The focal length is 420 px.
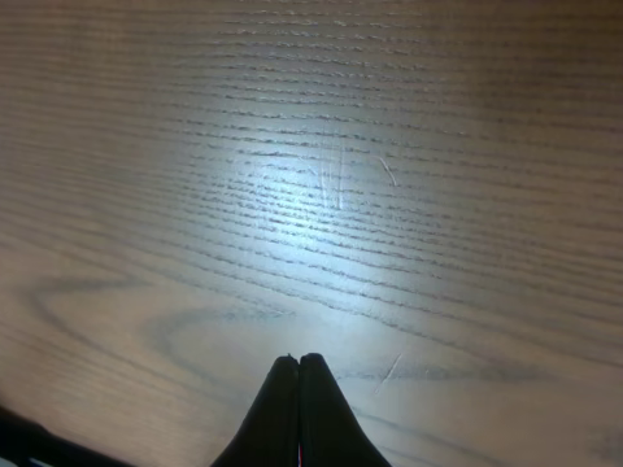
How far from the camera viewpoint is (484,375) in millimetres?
189

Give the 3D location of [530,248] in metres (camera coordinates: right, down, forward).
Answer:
(0.079, 0.005, 0.156)

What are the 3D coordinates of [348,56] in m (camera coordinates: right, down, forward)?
(0.012, -0.059, 0.141)

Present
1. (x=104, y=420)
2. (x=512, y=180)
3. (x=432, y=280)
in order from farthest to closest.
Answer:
(x=104, y=420), (x=432, y=280), (x=512, y=180)

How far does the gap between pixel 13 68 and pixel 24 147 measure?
0.038 meters

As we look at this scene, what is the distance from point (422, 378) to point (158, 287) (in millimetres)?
140

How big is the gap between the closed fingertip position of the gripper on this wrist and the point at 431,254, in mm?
93

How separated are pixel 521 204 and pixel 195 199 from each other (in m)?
0.130

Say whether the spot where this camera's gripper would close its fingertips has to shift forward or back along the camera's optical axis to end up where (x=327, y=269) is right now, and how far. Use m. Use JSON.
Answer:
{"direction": "forward", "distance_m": 0.090}

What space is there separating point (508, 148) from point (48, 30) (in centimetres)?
18.3

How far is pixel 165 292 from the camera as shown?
0.221 metres

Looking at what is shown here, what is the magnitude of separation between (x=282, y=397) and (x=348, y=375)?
5.85 inches

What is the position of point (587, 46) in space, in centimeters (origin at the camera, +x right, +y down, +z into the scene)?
(7.9, -5.4, 12.2)

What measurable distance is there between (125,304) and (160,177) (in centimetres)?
9.1

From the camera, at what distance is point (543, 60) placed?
127mm

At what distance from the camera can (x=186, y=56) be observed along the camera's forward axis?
0.512ft

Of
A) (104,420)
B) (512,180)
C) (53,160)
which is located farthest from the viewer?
(104,420)

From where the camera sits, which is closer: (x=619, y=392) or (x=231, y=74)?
(x=231, y=74)

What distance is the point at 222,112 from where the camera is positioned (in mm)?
162

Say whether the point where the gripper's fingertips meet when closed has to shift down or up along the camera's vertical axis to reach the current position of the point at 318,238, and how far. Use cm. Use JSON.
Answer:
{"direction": "up", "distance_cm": 3.2}

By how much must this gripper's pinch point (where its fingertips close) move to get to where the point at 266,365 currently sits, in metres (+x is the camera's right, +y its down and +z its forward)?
(-0.020, 0.037, 0.131)

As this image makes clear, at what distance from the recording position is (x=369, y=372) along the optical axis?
0.682ft

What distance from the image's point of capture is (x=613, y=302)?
0.157 metres

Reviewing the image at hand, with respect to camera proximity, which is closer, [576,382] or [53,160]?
[576,382]

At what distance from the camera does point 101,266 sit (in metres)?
0.226

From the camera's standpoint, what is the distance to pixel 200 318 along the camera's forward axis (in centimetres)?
22.3

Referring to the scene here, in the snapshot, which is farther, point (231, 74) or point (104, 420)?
point (104, 420)
